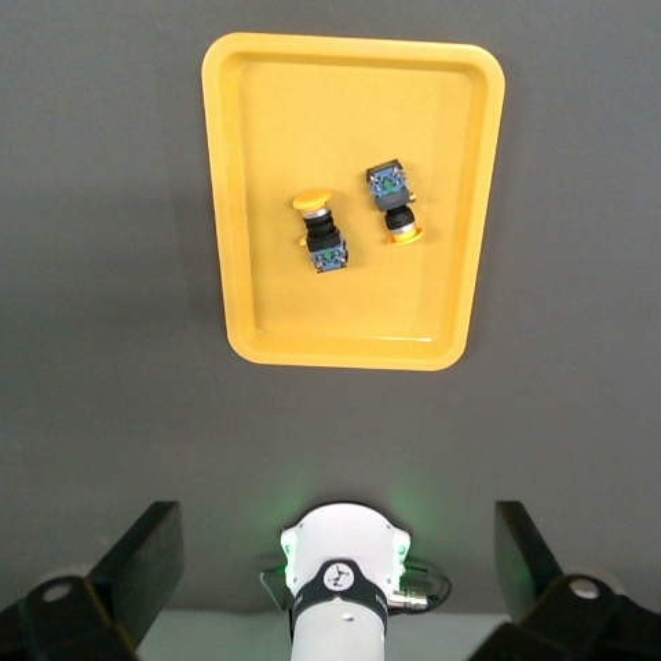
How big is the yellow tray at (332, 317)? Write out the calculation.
Physical size ≈ 33.4 cm
Edge pixels: (338, 366), (355, 39)
Size in pixels = √((355 − 338)² + (366 − 39)²) = 327 px
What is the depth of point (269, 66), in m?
0.48
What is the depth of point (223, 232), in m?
0.54
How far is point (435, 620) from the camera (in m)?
0.90
